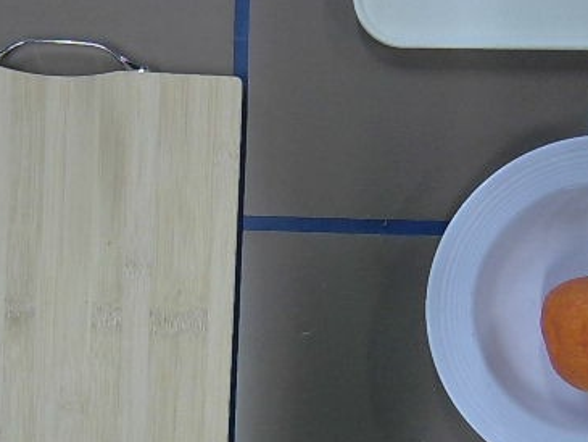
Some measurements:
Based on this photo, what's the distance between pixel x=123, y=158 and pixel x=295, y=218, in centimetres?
Approximately 12.1 centimetres
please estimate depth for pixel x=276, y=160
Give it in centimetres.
Approximately 50.7 centimetres
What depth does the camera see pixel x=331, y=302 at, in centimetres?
Approximately 51.0 centimetres
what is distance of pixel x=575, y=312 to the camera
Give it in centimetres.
Approximately 49.0 centimetres
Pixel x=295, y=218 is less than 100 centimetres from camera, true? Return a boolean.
True
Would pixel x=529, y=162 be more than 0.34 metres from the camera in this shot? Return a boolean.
True
